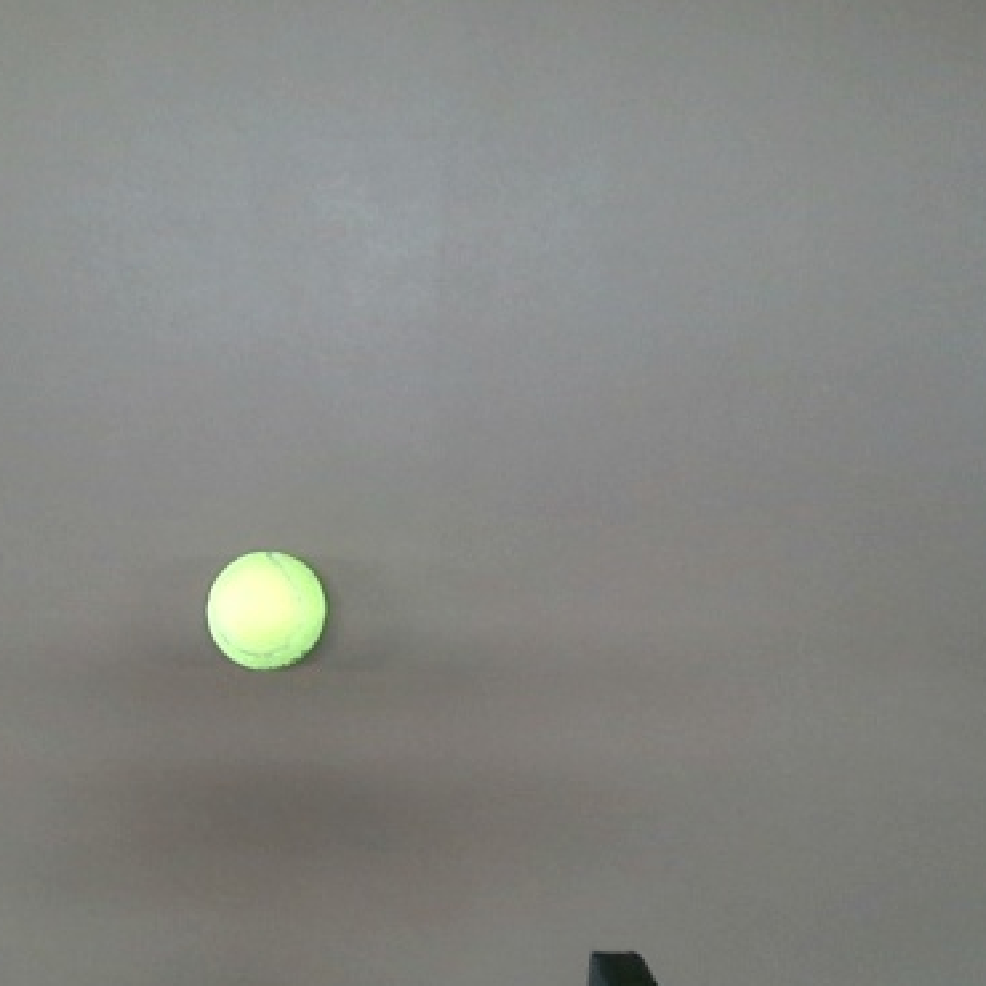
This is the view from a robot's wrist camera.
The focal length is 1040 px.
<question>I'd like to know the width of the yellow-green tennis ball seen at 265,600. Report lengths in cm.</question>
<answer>6.5 cm</answer>
